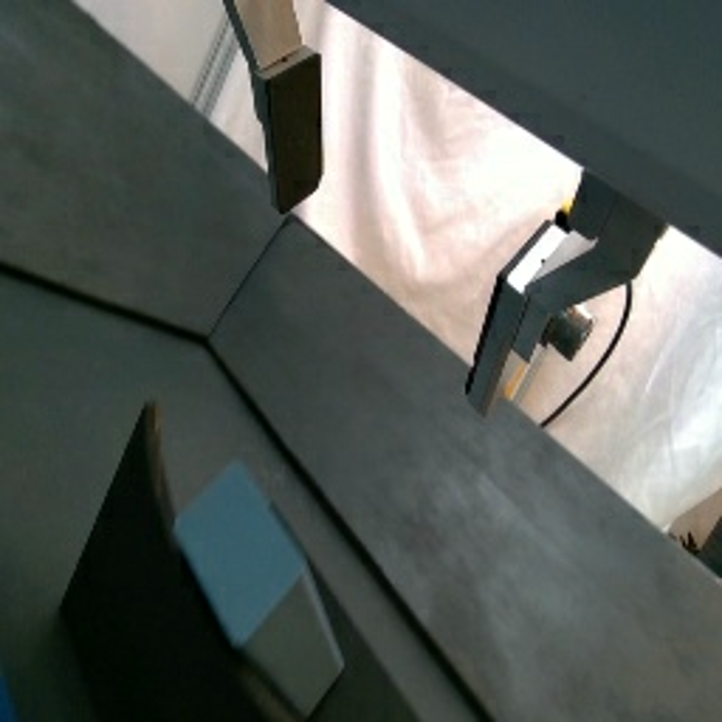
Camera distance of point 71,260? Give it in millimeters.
About 375 mm.
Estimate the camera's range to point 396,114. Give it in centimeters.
I'd estimate 70.3 cm.
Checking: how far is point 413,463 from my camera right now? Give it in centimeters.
It's roughly 40.2 cm from the lens.
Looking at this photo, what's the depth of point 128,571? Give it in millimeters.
158 mm or so.
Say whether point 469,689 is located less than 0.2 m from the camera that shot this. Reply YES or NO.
NO.
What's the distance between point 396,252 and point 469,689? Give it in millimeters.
About 463 mm.
